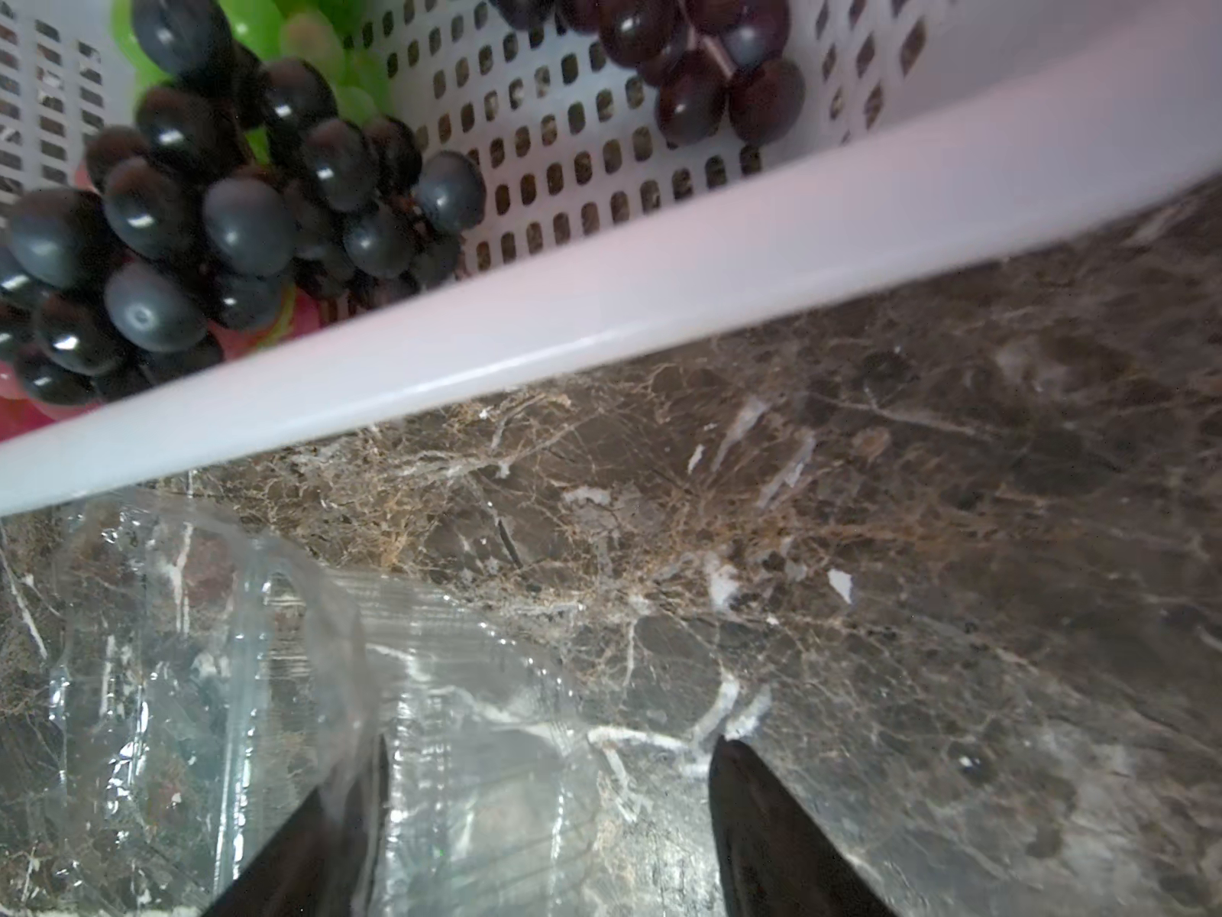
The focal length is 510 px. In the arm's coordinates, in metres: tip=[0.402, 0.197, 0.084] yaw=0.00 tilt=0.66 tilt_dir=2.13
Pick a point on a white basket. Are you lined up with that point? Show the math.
White basket: pixel (995, 122)
Spot straight below the gripper: (634, 664)
Offset right in the picture ≈ 0.057 m
Offset up in the picture ≈ 0.074 m
Picture right, in the arm's axes = (cos(yaw), sin(yaw)) = (cos(0.00), sin(0.00)) = (1.000, 0.000)
Picture up, in the arm's axes = (-sin(yaw), cos(yaw)) = (0.000, 1.000)
Move = offset right × picture right + offset up × picture up = 0.057 × (1.000, 0.000) + 0.074 × (0.000, 1.000) = (0.057, 0.074) m
Target = tip + move = (0.402, 0.197) + (0.057, 0.074) = (0.459, 0.271) m
Distance to move = √(0.057² + 0.074²) = 0.093 m
Lined up (within 0.02 m)? 0.093 ≥ 0.02, so no
